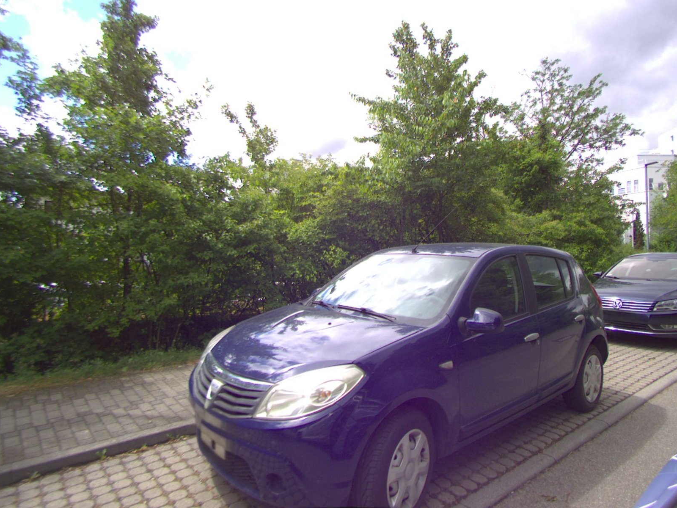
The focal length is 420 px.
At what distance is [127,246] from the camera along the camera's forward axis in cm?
750

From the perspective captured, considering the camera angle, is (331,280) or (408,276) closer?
(331,280)

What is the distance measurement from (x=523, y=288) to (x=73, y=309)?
6440mm

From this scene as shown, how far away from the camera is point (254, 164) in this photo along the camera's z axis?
1107 cm

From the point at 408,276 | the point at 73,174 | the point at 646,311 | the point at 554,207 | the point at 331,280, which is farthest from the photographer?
the point at 554,207

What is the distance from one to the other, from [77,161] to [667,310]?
933cm

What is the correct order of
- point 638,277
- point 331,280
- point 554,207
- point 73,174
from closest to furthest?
point 331,280 → point 73,174 → point 638,277 → point 554,207

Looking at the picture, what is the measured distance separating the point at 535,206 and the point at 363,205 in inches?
436

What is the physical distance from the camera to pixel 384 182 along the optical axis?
8.44 m

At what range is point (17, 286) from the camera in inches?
236

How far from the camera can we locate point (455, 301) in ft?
15.9

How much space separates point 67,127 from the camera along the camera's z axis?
5953mm

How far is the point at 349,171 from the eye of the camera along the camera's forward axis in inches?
313

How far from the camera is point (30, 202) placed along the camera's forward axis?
6.65 metres

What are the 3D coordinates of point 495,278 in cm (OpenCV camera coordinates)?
(135, 20, 359)

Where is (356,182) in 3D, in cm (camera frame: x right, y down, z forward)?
(44, -164, 1003)

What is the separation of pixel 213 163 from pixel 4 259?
345 centimetres

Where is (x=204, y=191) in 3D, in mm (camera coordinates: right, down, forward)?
(-2278, -1020, 7187)

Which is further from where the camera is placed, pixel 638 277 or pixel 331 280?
pixel 638 277

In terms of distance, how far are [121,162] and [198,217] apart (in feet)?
5.14

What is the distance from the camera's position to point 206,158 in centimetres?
793

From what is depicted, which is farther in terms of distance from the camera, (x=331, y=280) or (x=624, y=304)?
(x=624, y=304)

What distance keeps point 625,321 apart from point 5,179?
9307 millimetres
